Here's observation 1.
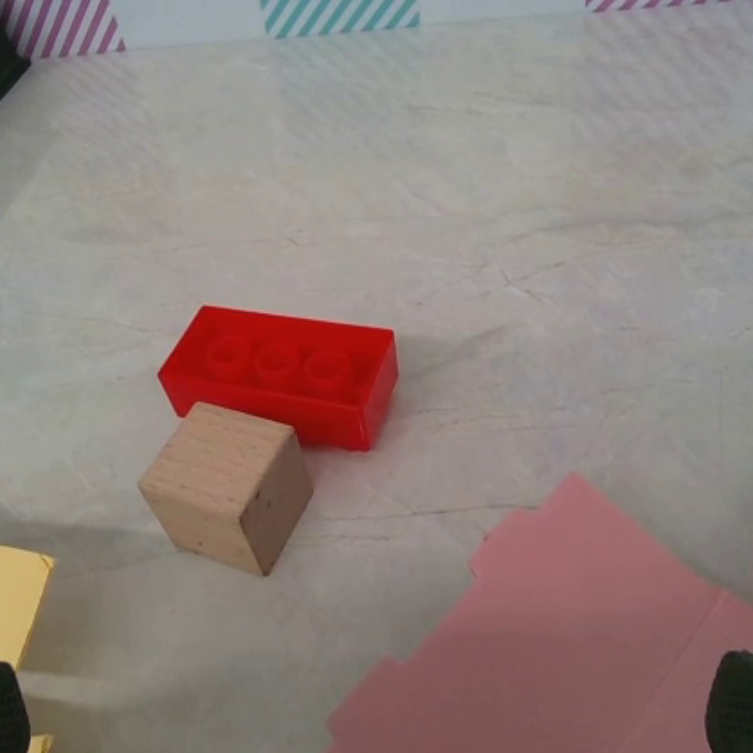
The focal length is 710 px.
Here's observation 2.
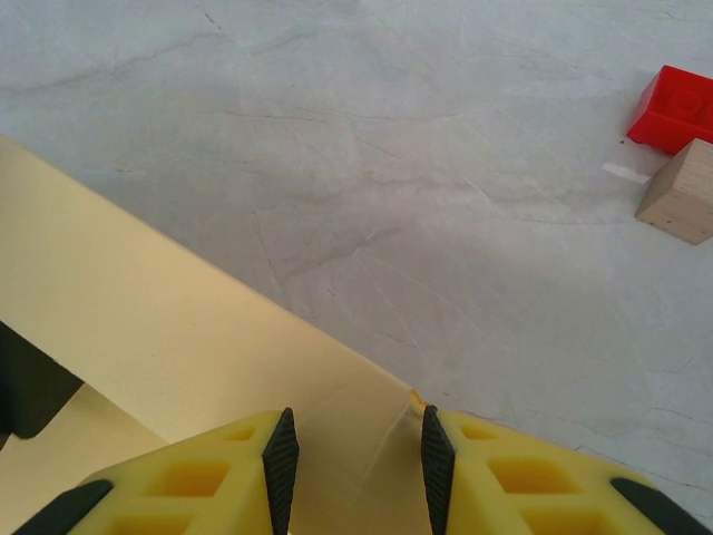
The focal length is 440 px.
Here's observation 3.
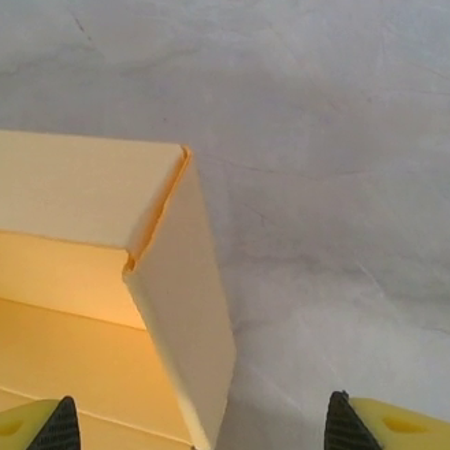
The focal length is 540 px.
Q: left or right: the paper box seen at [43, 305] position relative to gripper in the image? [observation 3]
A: Left.
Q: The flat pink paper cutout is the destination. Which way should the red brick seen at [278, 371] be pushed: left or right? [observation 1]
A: Right.
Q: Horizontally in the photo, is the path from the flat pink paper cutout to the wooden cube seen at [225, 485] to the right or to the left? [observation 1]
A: Left.
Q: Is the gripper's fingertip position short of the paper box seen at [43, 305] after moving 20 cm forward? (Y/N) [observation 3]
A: N.
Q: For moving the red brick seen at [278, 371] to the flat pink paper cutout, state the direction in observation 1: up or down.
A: Down.
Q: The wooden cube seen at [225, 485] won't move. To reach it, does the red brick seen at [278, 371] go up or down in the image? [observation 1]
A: Down.
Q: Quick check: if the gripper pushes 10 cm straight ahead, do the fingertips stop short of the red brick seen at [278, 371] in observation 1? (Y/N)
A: Y.
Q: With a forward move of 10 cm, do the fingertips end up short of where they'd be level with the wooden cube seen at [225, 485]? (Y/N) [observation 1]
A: N.
